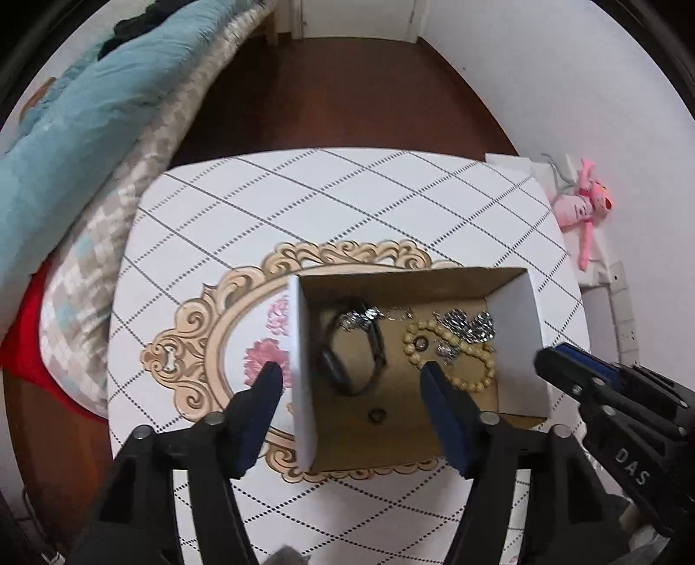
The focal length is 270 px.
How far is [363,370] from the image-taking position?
212 mm

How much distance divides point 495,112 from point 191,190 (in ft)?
4.255

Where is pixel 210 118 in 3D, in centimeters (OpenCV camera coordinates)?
(-64.0, -80.8, 90.0)

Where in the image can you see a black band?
(347, 370)

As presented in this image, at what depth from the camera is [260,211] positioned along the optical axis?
25.2 centimetres

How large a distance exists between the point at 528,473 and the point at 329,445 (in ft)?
0.730

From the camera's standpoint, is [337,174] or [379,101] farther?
[379,101]

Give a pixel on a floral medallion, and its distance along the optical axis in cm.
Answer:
(243, 330), 21.7 cm

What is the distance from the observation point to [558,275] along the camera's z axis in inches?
10.15

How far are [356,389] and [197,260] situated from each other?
0.193 metres

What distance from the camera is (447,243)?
0.256 meters

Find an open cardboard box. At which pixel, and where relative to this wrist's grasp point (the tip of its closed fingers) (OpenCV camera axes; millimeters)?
(516,330), offset (139, -6, 59)

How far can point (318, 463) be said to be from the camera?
0.139 meters

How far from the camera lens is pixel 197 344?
0.209 metres

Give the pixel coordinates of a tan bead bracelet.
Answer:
(460, 347)

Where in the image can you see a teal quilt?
(87,113)

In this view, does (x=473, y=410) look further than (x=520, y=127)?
No

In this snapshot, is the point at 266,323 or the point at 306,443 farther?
the point at 266,323

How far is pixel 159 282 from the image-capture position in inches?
8.74

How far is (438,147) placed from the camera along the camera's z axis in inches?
36.42

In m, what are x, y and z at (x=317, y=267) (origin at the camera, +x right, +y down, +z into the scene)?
(-0.029, -0.025, 0.238)

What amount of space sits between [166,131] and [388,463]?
1.761ft
